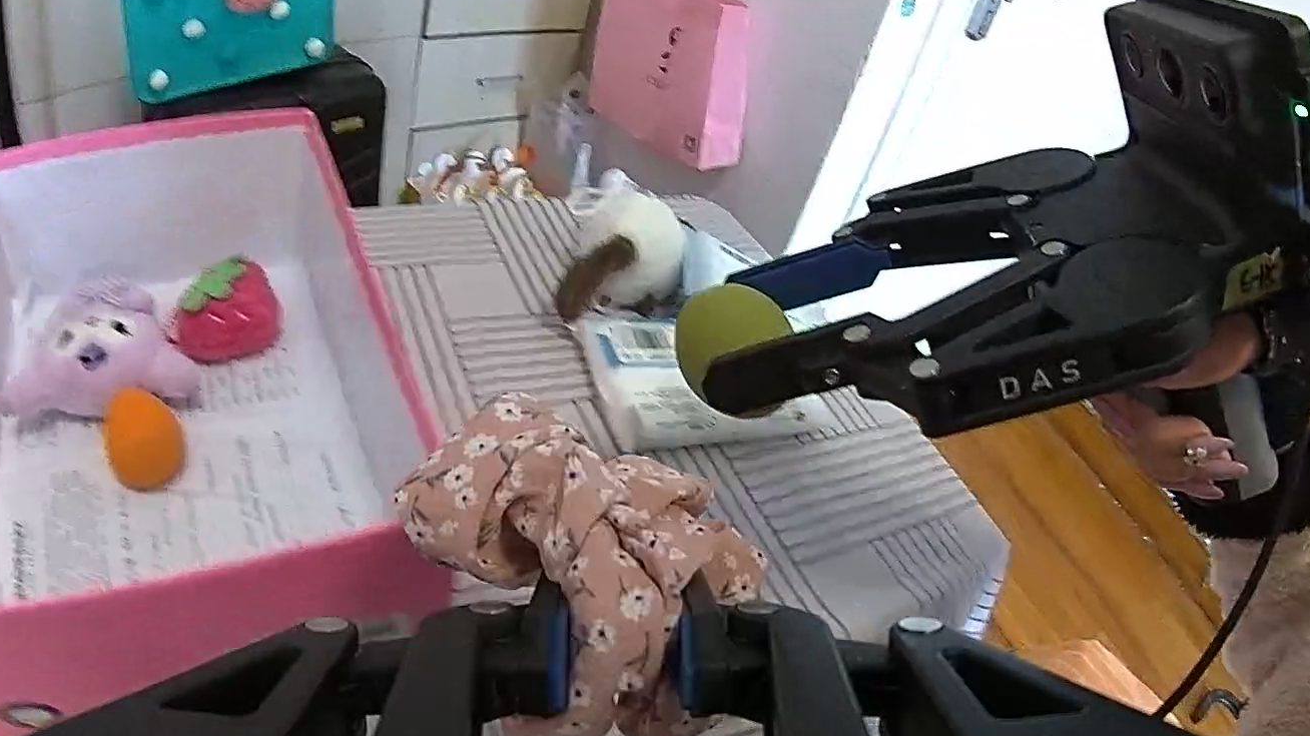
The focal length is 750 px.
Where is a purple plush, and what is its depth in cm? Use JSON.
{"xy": [102, 340], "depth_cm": 30.8}
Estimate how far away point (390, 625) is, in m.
0.247
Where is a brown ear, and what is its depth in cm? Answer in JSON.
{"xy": [575, 295], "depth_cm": 43.6}
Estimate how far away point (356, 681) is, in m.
0.091
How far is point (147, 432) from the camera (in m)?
0.291
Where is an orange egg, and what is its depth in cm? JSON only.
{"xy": [141, 431], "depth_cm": 28.9}
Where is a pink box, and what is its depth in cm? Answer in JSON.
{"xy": [158, 200], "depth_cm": 35.9}
